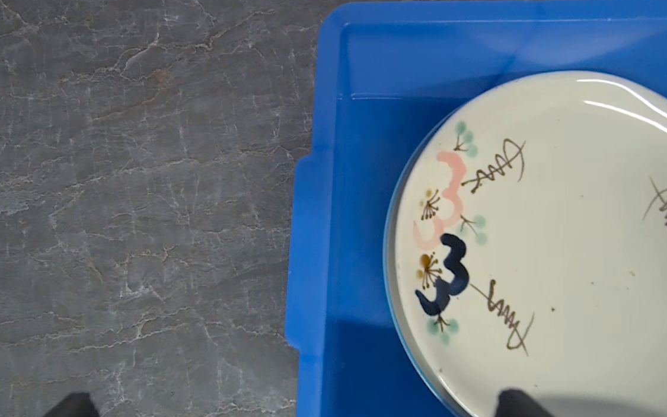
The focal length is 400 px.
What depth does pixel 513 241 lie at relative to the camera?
0.256 meters

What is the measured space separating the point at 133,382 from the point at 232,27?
0.893 ft

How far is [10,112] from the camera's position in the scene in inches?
12.54

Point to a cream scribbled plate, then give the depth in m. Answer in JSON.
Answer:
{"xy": [574, 241], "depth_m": 0.258}

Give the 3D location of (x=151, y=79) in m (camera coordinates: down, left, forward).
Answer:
(-0.101, 0.153, 0.316)

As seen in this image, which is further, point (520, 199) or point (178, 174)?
point (178, 174)

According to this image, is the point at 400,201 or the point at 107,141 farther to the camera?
the point at 107,141

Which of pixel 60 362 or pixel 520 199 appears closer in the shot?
pixel 520 199

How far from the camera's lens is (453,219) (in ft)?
0.832

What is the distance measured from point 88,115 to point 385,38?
9.98 inches

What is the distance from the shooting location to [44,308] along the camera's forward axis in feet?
0.991

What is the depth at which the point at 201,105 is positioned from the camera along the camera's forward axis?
312 mm

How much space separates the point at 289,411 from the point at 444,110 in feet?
0.751

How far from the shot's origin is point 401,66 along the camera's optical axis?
0.826 feet

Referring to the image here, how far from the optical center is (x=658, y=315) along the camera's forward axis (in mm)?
253

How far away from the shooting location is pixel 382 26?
214mm

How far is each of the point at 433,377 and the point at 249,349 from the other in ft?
0.428

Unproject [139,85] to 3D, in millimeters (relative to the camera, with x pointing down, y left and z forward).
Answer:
(-96, 163, 316)
